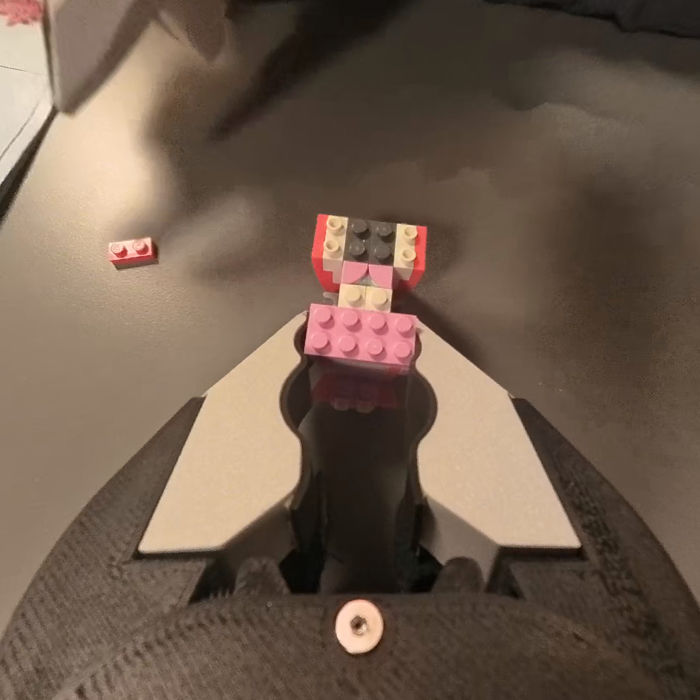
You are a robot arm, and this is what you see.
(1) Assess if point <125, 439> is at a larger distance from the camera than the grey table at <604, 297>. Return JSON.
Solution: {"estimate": false}
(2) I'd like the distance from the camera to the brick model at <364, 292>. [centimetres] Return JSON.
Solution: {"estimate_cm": 12.1}
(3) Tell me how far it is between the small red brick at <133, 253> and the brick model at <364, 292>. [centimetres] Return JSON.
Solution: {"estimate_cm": 10.0}
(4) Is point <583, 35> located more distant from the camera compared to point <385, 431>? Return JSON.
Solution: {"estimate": true}
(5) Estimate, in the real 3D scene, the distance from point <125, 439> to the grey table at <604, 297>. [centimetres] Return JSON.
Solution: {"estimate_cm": 19.5}
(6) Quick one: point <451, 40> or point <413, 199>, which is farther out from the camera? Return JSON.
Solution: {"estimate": "point <451, 40>"}
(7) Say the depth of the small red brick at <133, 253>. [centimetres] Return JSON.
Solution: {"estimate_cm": 15.9}
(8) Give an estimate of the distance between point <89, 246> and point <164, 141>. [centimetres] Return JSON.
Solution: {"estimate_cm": 5.8}
